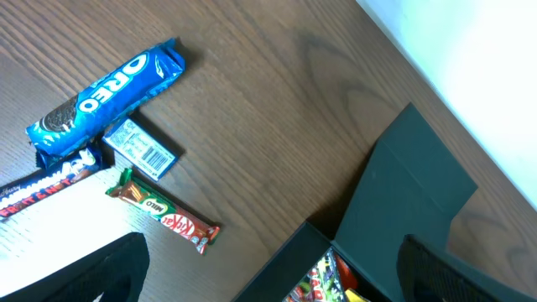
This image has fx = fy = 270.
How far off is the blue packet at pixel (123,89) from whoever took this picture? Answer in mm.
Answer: 288 mm
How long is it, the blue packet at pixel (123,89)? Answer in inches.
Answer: 6.8 in
